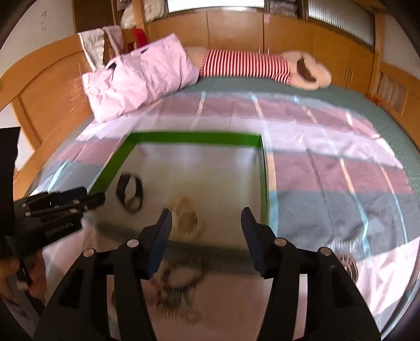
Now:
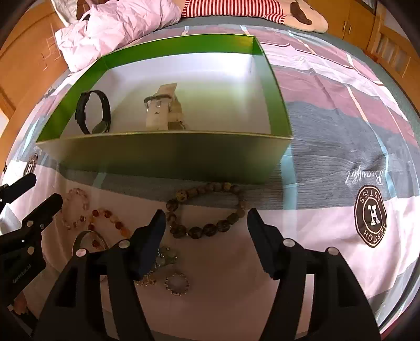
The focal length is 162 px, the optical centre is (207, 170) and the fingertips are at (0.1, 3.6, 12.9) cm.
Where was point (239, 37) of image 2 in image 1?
[245, 137]
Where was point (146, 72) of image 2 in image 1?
[168, 153]
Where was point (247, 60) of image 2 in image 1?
[252, 152]
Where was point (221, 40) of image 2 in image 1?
[231, 137]
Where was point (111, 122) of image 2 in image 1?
[143, 201]
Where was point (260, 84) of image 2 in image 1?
[259, 179]
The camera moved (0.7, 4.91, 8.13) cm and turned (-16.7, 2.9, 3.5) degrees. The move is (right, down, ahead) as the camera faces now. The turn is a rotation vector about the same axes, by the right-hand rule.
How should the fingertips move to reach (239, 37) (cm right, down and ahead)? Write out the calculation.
In image 1: (245, 137)
Lens distortion: too large to triangulate
Depth ≈ 17.3 cm
Right of the camera ≈ 4.7 cm
Down from the camera ≈ -19.4 cm
From the fingertips = (right, down, depth) - fingertips = (4.7, -19.4, 17.3) - (0.1, 3.6, 12.9) = (4.6, -23.0, 4.4) cm
Between the fingers? no
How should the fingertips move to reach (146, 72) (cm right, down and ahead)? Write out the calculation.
In image 1: (168, 153)
Lens distortion: too large to triangulate
Depth ≈ 23.7 cm
Right of the camera ≈ -11.0 cm
Down from the camera ≈ -17.7 cm
From the fingertips = (right, down, depth) - fingertips = (-11.0, -17.7, 23.7) - (0.1, 3.6, 12.9) = (-11.1, -21.3, 10.8) cm
Between the fingers? no
